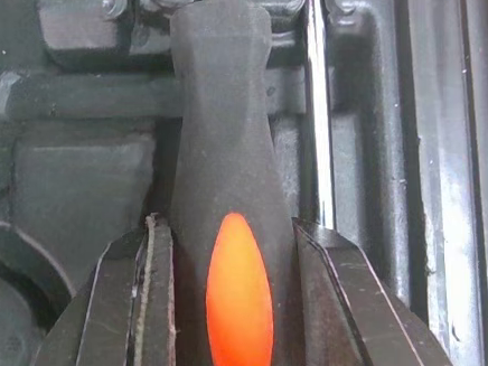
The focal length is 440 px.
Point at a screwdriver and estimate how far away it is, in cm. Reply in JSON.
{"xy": [236, 287], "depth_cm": 7.8}
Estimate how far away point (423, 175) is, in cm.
9.2
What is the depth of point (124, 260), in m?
0.078
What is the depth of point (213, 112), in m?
0.086
